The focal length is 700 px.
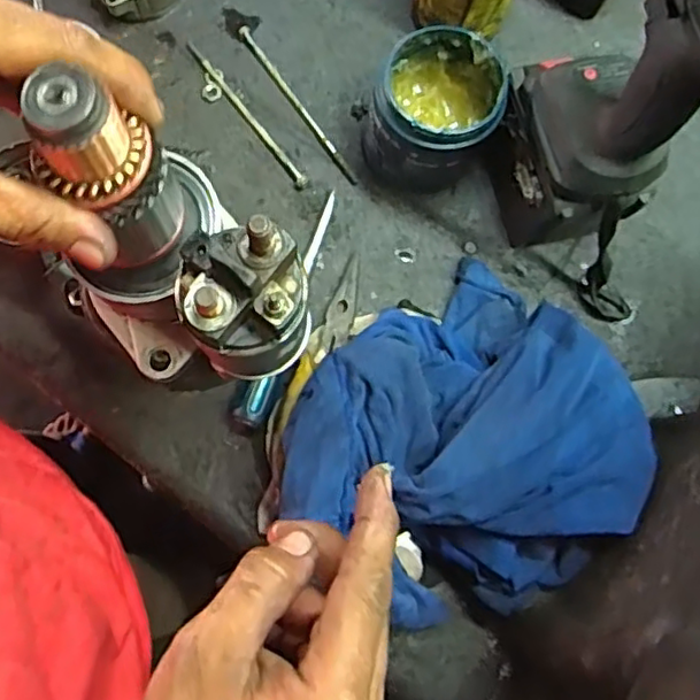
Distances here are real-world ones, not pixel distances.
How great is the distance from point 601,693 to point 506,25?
1.627ft

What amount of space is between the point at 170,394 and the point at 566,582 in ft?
0.96

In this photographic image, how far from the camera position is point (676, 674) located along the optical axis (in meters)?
0.29

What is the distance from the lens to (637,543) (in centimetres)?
44.5

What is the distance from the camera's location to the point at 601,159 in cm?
44.6

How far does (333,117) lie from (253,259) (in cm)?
34.2

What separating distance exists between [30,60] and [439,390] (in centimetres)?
32.9

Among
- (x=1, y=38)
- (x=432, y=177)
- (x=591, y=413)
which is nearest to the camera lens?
(x=1, y=38)

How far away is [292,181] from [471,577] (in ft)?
1.04

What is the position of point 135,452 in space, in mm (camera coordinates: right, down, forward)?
(-162, 73, 518)

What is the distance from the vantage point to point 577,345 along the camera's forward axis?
47.8cm

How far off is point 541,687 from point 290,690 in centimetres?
26.4

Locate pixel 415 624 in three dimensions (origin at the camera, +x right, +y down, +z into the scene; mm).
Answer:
(37, 172, 494)

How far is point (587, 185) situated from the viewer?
46.1 centimetres

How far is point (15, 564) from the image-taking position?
0.38 m

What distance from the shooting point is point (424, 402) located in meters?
0.45

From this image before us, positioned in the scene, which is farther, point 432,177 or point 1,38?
point 432,177

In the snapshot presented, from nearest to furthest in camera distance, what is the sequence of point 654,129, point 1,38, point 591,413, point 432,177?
point 1,38
point 654,129
point 591,413
point 432,177

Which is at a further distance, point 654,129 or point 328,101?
point 328,101

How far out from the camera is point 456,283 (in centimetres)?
56.0

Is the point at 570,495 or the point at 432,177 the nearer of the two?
the point at 570,495

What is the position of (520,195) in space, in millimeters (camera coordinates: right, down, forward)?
(122, -117, 521)

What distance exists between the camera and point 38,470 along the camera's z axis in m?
0.51
